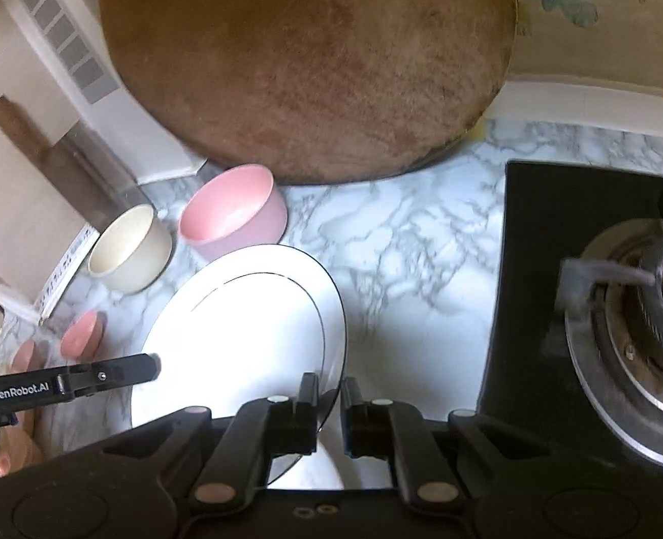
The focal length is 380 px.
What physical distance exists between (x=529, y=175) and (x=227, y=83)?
30.4cm

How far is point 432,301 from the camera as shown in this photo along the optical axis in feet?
0.943

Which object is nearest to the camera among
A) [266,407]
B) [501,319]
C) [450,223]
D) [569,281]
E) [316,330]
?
[266,407]

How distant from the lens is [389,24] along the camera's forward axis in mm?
249

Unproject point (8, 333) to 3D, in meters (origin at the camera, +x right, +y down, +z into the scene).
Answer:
(-0.645, 0.113, 0.543)

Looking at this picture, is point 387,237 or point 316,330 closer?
point 316,330

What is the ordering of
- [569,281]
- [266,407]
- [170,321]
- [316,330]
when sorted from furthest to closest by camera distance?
[170,321] → [569,281] → [316,330] → [266,407]

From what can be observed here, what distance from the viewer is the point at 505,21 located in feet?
0.716

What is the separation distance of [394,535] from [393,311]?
252 millimetres

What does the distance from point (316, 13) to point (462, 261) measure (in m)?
0.236

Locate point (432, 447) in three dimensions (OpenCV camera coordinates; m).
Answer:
(0.021, 0.037, 0.071)

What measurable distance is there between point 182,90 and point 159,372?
0.283 m

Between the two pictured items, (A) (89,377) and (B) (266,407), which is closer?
(B) (266,407)

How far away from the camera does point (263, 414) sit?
0.090 metres

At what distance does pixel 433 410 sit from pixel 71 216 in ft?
1.647

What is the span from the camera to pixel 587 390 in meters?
0.191

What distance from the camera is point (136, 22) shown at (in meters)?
0.268

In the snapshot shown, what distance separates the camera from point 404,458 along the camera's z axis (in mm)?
67

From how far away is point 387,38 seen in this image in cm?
26.1

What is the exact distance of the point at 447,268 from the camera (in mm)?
301

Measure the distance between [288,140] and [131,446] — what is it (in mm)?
353

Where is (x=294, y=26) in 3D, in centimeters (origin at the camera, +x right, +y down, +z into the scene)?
(-3.0, -20.1, 26.6)

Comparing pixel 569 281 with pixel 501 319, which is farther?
pixel 501 319
